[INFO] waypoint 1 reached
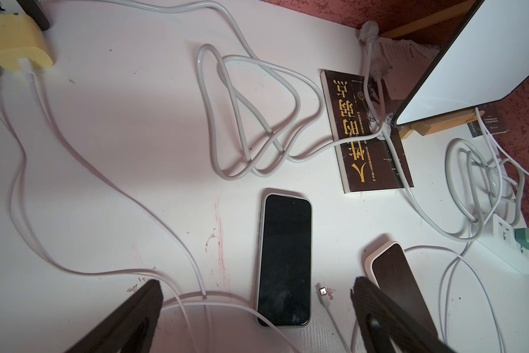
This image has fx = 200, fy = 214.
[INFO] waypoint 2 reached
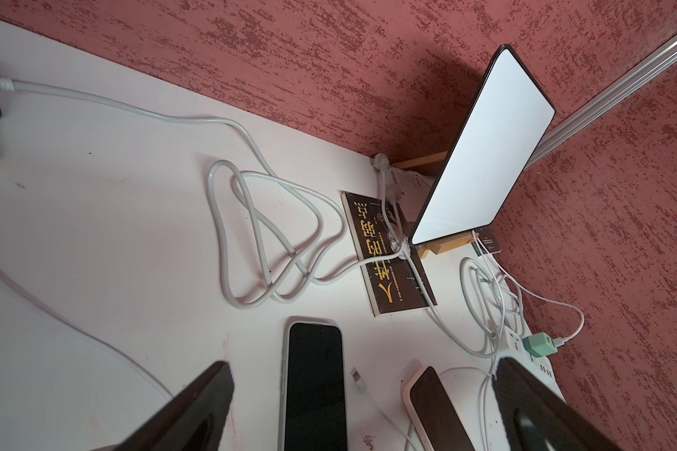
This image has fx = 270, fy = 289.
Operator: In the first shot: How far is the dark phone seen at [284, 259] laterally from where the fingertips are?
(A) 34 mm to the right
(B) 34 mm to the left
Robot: A
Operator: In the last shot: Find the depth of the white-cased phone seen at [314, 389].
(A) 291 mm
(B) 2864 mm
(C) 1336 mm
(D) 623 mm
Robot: A
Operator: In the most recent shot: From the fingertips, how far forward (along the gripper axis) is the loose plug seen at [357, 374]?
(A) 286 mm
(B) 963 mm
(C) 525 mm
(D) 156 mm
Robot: D
